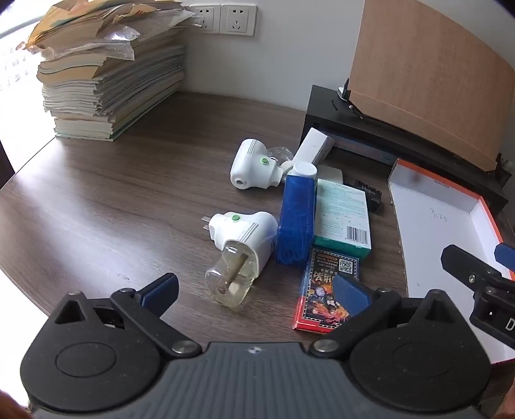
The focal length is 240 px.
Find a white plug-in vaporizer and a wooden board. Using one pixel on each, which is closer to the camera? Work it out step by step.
White plug-in vaporizer: pixel (245, 238), depth ≈ 20.3 cm
Wooden board: pixel (422, 74), depth ≈ 29.5 cm
Depths: 20.3 < 29.5
Answer: white plug-in vaporizer
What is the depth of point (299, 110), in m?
0.530
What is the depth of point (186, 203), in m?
0.296
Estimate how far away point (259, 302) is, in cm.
21.9
